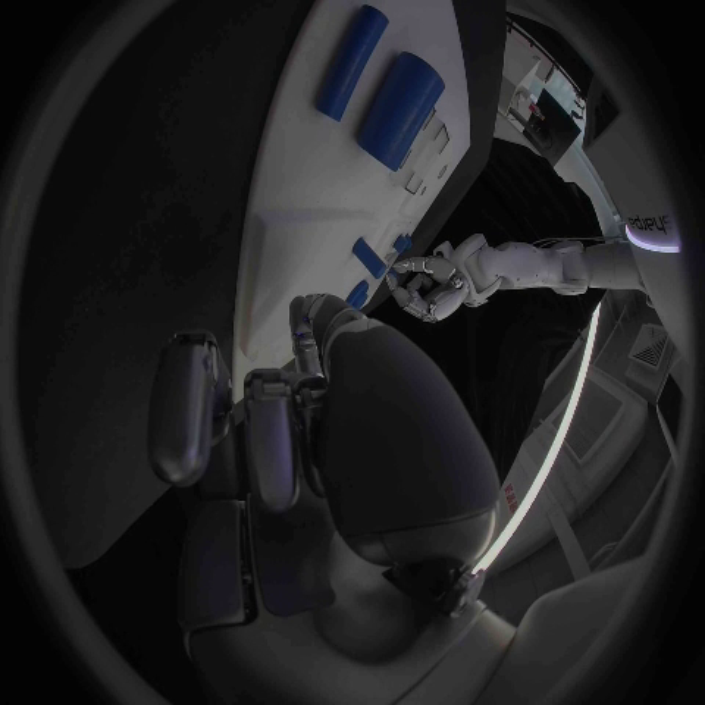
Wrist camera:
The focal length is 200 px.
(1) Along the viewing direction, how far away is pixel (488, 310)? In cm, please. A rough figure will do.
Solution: Roughly 83 cm.
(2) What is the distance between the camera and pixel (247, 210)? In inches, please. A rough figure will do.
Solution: Looks like 4 in.
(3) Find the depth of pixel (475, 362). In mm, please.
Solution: Roughly 871 mm.
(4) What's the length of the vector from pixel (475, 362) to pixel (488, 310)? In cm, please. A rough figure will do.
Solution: 22 cm or so.
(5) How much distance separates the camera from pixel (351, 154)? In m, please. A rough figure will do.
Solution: 0.11 m, roughly.
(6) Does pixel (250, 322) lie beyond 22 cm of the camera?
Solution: no
